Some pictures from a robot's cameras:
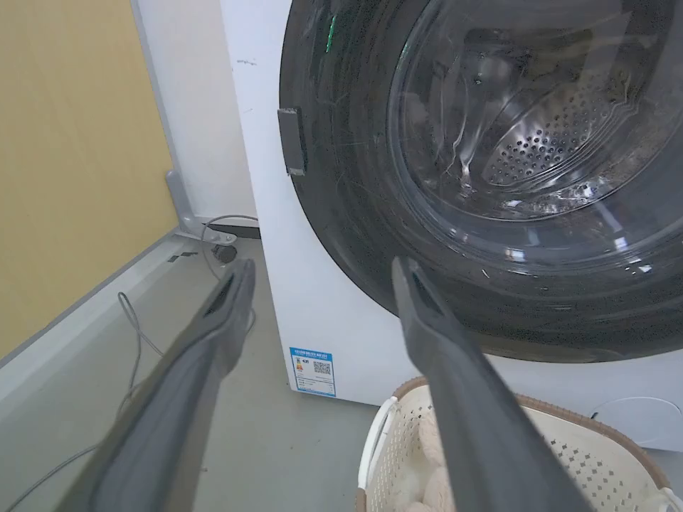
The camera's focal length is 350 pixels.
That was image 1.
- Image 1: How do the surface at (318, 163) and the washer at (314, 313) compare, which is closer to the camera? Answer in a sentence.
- It looks like the surface at (318, 163) is nearer.
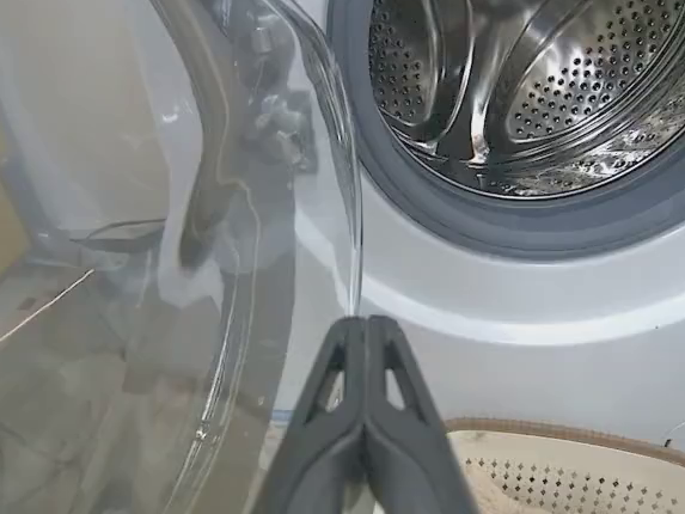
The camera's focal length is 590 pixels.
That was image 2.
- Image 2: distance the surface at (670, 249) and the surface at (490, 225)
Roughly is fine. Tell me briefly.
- Approximately 152mm.
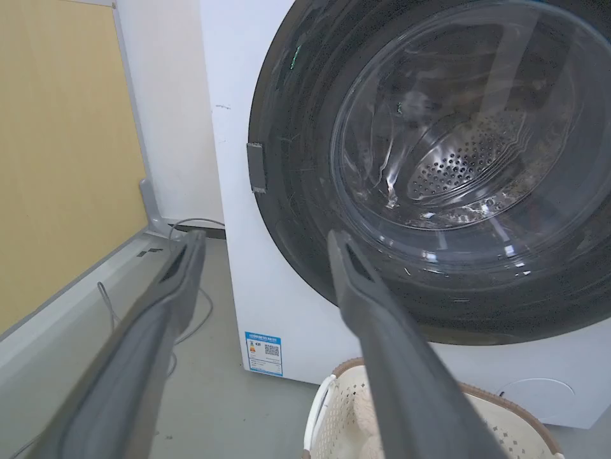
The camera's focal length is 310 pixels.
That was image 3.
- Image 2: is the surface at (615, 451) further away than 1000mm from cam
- No
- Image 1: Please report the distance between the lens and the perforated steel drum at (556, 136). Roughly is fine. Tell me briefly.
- Maybe 353mm.
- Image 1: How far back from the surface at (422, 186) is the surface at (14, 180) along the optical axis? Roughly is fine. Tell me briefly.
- Just about 232mm.
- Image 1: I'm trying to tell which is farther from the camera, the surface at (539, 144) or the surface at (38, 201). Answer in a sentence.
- The surface at (38, 201) is farther.
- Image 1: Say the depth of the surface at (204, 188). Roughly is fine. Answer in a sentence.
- It's roughly 1081mm from the lens.
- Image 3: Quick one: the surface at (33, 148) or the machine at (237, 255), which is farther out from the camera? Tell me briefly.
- The surface at (33, 148).
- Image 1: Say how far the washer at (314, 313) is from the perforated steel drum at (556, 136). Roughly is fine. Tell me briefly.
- roughly 359mm
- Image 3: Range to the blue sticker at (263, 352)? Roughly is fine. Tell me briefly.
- Estimated at 598mm.
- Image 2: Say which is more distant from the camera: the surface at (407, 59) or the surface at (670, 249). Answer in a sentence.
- The surface at (407, 59) is deeper.
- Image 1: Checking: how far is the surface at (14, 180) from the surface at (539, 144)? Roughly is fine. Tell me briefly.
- Roughly 874mm in a straight line.
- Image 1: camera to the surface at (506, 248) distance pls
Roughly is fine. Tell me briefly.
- 400mm from the camera.
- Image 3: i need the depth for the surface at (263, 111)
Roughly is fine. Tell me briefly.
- Close to 350mm.
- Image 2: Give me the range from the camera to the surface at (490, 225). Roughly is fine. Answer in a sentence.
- The surface at (490, 225) sits about 485mm away.
